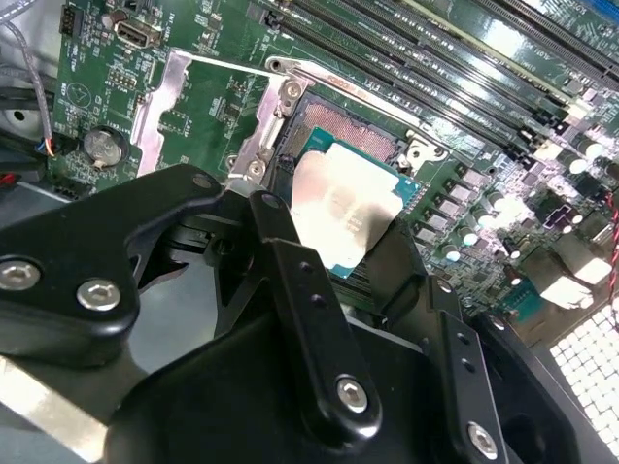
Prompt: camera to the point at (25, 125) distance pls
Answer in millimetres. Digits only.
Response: 220

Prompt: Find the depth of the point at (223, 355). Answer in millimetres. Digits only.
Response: 68

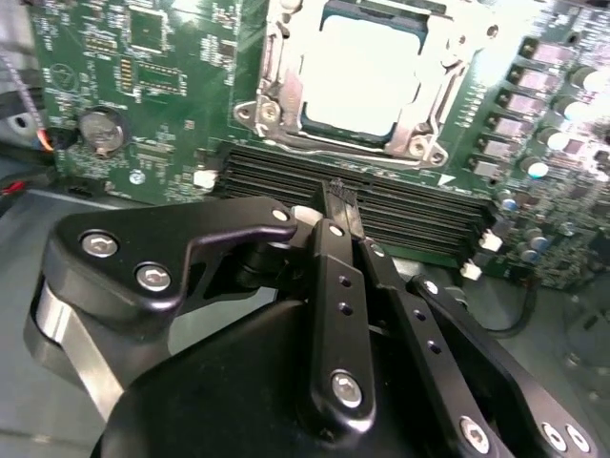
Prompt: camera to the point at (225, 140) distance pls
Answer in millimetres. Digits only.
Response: 184

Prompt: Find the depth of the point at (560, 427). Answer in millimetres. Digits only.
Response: 82

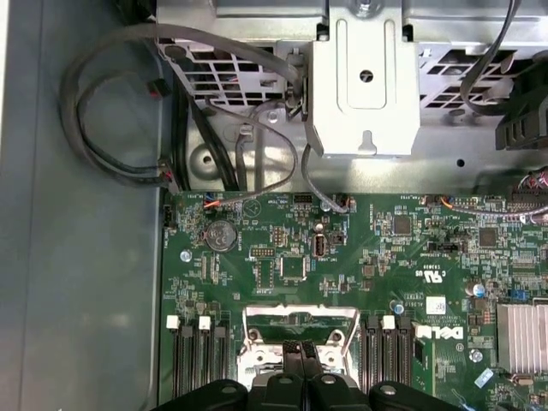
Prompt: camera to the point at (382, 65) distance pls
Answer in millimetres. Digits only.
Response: 152

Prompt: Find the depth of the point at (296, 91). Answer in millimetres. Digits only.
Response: 172

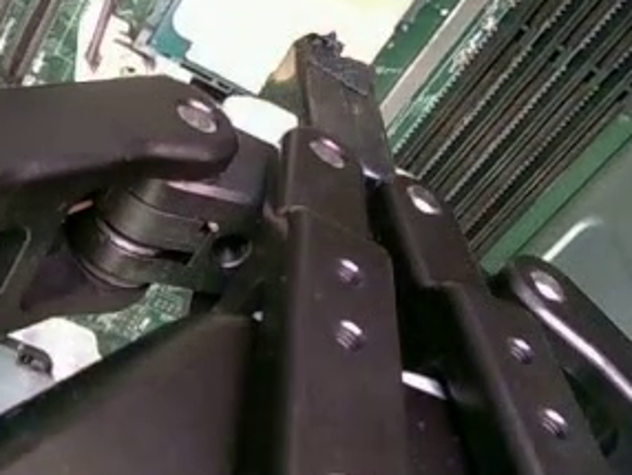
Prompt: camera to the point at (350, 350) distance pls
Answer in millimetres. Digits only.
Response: 84

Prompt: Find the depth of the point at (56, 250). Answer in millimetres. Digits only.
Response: 110

